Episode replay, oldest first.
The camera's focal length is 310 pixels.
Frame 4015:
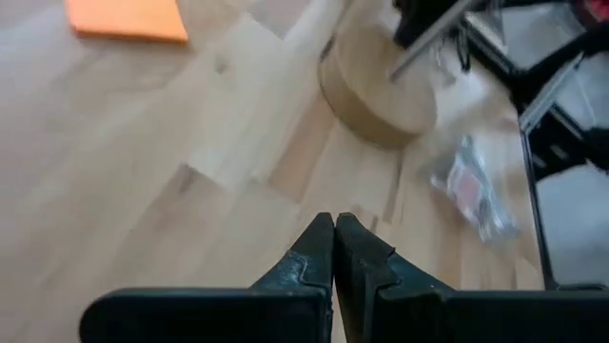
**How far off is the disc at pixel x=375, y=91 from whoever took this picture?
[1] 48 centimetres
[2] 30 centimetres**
2

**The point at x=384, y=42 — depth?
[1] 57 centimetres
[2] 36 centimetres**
2

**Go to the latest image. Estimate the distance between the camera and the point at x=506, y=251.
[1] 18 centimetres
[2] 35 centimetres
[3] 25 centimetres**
2

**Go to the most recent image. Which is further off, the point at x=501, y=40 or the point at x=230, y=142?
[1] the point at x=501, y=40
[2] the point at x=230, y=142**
1

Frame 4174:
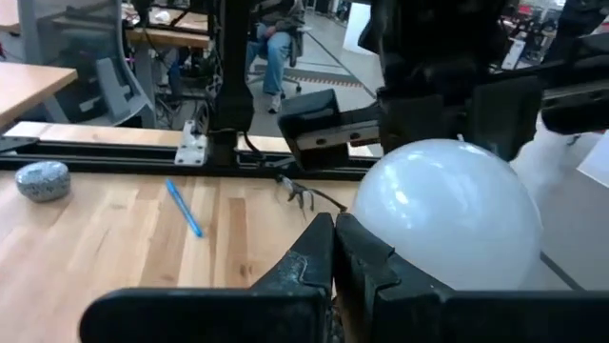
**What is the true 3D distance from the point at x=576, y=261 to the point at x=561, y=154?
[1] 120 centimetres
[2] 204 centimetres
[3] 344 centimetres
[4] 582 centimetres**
2

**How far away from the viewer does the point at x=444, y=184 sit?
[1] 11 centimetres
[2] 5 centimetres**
1

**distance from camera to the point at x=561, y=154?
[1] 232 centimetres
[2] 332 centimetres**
2

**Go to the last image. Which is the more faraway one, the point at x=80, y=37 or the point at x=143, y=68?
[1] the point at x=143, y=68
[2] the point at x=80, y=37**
1

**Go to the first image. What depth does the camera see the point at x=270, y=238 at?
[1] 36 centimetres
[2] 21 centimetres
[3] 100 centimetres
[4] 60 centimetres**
2

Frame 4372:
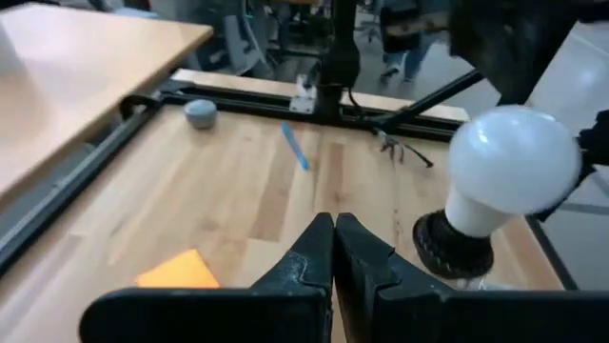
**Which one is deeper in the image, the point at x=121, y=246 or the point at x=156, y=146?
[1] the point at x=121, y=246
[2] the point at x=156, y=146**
2

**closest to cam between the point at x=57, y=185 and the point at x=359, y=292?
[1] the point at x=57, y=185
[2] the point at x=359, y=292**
2

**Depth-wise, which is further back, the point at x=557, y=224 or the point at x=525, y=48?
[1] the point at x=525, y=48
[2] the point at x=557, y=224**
2

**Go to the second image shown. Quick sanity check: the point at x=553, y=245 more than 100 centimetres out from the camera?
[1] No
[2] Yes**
2

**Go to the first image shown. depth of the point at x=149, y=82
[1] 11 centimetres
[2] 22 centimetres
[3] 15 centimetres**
2

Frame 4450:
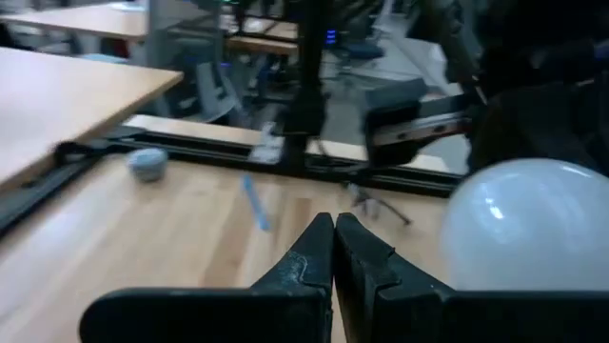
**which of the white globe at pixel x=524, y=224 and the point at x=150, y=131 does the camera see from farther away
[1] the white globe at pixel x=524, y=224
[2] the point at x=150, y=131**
2

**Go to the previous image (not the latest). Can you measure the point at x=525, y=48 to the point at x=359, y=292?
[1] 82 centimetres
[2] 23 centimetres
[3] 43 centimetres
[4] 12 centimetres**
2

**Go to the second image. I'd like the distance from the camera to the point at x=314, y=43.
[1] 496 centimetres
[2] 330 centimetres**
1

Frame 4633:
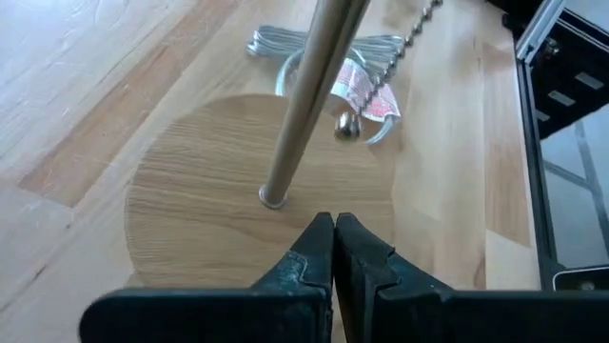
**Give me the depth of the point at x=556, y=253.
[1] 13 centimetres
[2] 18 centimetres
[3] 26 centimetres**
3

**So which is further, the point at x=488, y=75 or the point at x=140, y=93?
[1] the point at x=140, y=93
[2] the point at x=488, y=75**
2

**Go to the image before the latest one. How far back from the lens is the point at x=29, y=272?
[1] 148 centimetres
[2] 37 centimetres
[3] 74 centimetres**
2

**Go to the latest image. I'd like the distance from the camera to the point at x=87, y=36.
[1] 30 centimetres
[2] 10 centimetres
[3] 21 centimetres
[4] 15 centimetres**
3

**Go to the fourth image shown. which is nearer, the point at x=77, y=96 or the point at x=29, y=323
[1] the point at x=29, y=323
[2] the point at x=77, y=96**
1

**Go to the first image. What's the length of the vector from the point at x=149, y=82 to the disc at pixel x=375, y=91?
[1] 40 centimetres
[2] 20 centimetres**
2

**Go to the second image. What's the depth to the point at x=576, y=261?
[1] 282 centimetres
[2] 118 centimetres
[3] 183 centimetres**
3

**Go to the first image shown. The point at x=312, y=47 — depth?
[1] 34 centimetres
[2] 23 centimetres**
1

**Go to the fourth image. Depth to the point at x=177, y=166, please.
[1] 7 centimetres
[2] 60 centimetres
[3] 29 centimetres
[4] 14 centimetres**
2

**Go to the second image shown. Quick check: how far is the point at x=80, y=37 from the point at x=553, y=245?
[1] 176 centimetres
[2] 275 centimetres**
2

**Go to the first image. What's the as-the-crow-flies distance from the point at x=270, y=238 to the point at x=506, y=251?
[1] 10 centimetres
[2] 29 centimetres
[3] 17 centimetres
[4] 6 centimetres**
2

